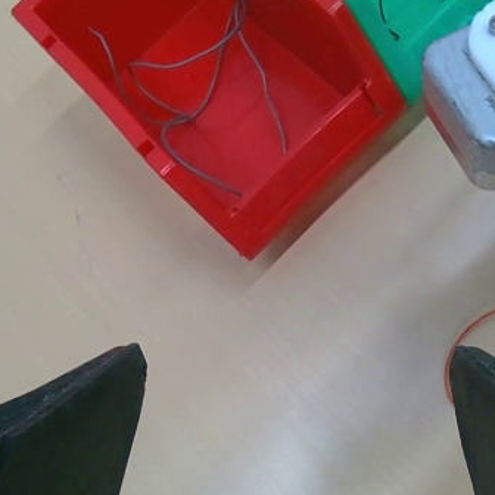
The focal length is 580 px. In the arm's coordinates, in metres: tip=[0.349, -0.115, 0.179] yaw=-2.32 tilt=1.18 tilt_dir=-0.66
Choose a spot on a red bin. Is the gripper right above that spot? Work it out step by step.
Red bin: at (314, 183)
Spot straight below the gripper: (370, 408)
Error right in the image ≈ -0.023 m
Error up in the image ≈ 0.114 m
Image right, in the arm's axes = (cos(yaw), sin(yaw)) = (cos(-2.32), sin(-2.32)) = (-0.681, -0.732)
Image up, in the arm's axes = (-sin(yaw), cos(yaw)) = (0.732, -0.681)
Move = error right × image right + error up × image up = -0.023 × (-0.681, -0.732) + 0.114 × (0.732, -0.681) = (0.099, -0.061) m
Target = tip + move = (0.349, -0.115) + (0.099, -0.061) = (0.448, -0.176) m
Distance to move = √(0.099² + (-0.061)²) = 0.116 m
Lined up (within 0.02 m)? 0.116 ≥ 0.02, so no
